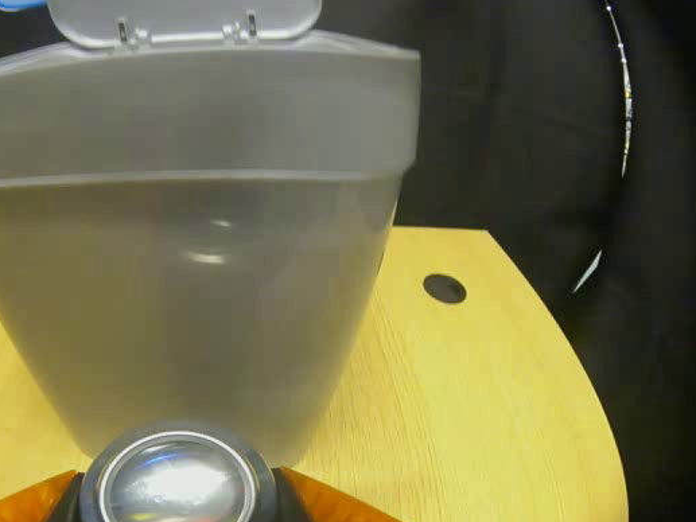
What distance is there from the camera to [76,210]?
127 mm

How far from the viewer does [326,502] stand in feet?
0.382

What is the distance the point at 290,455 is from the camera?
279 mm

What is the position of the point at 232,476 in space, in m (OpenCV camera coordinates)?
(-0.031, 0.076, 0.115)

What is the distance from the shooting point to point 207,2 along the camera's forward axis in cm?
23.5

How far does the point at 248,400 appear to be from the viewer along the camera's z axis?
0.220 metres

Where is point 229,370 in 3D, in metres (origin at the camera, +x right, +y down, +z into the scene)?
(-0.056, 0.061, 0.200)

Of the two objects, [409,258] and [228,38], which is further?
[409,258]

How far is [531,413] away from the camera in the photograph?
38.4 cm

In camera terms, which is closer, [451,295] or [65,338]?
[65,338]

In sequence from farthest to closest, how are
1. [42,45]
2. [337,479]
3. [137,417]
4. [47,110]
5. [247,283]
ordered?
[42,45]
[337,479]
[137,417]
[247,283]
[47,110]

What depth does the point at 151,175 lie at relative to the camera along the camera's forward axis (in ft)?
0.417

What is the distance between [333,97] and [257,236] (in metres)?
0.062

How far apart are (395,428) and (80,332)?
10.70 inches

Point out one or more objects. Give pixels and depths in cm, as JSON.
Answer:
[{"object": "pale grey bin", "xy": [168, 316], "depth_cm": 17.0}, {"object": "pop can", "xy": [178, 498], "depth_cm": 10.4}, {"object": "wooden table", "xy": [510, 437], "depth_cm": 35.4}]

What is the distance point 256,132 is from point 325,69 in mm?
32

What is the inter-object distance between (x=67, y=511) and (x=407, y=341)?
38.3 centimetres

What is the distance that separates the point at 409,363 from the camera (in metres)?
0.414
